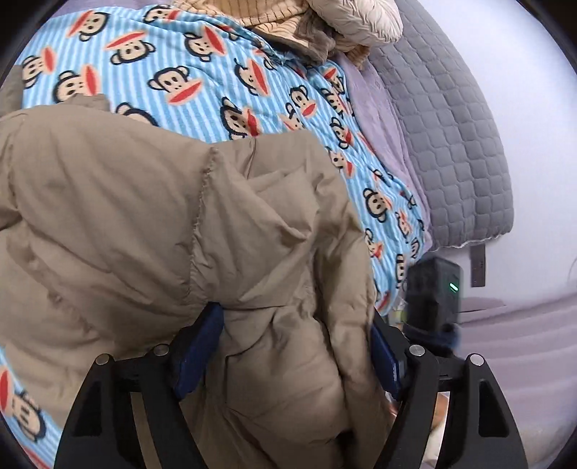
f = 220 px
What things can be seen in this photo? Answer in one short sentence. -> A crumpled grey-brown cloth, a blue-striped cloth with a monkey print, a grey quilted item, pale purple fabric, some beige fabric at the top and black gripper fingers are in view.
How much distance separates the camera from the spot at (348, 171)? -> 41.5 centimetres.
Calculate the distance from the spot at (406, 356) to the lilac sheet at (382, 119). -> 65.0 centimetres.
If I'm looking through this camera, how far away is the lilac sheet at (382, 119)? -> 52.7 centimetres.
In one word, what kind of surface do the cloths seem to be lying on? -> Bed
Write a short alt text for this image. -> A gripper's black fingers reach over a rumpled brownish cloth lying on colourful printed bedding.
